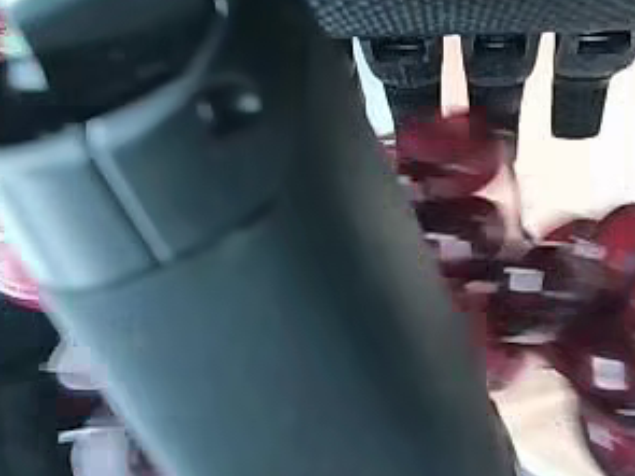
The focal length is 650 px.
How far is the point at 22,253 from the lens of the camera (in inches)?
2.57

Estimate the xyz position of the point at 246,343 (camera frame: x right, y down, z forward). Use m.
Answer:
(-0.007, 0.010, 0.066)

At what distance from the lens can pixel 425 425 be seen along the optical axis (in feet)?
0.237

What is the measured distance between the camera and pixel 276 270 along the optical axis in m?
0.064

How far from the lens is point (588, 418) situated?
0.420ft

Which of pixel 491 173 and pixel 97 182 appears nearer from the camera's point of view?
pixel 97 182

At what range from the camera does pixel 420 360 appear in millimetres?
71

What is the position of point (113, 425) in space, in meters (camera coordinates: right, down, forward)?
(-0.058, 0.054, 0.199)

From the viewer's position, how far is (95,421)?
7.90 inches

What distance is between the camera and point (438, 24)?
8.0 cm

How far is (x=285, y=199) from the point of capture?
62 millimetres

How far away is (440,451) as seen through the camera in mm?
74

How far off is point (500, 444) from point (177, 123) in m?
0.057

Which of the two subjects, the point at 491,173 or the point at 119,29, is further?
the point at 491,173

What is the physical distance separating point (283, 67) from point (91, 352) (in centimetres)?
3.3

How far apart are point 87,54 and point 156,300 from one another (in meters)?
0.023

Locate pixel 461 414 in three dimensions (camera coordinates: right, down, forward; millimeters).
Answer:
(17, 21, 76)

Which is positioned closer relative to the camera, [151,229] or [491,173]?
[151,229]
